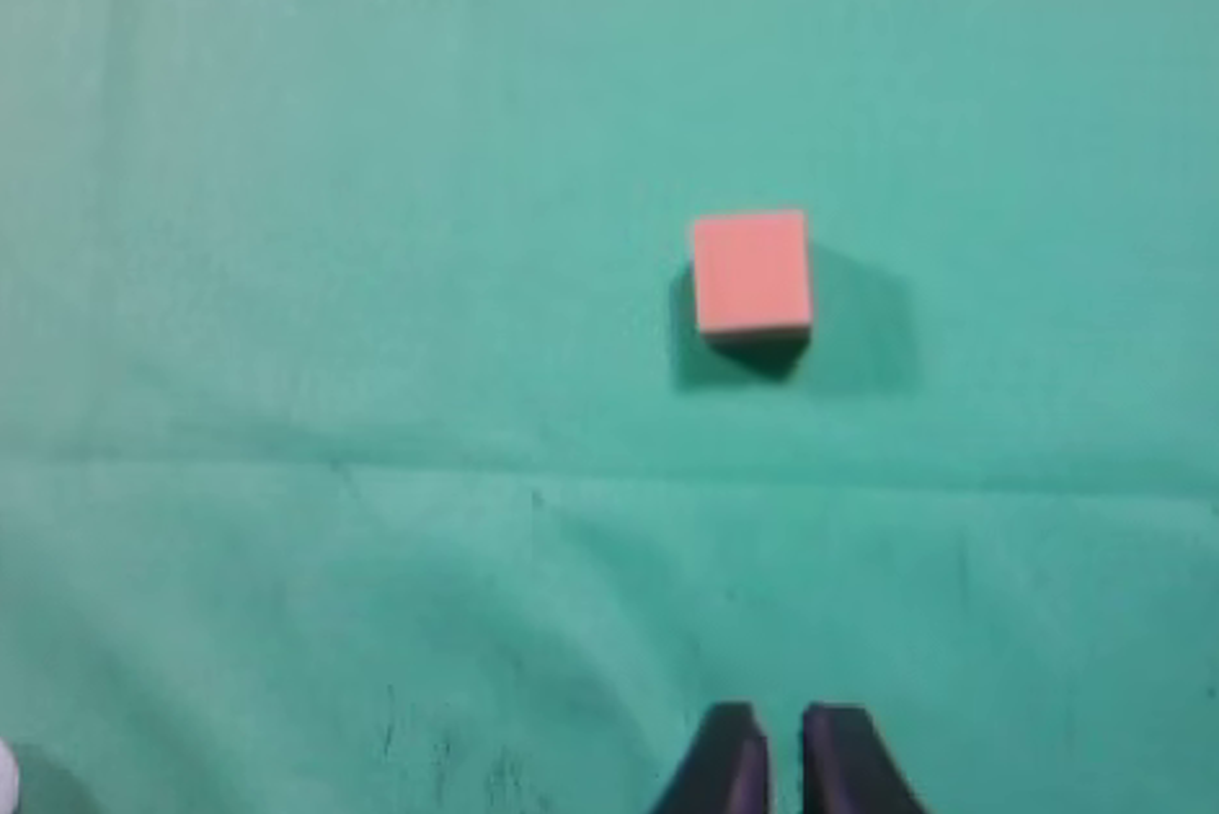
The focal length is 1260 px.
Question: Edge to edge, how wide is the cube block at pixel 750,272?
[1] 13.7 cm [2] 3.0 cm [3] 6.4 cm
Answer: [2] 3.0 cm

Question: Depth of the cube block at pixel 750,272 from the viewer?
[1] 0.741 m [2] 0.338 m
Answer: [2] 0.338 m

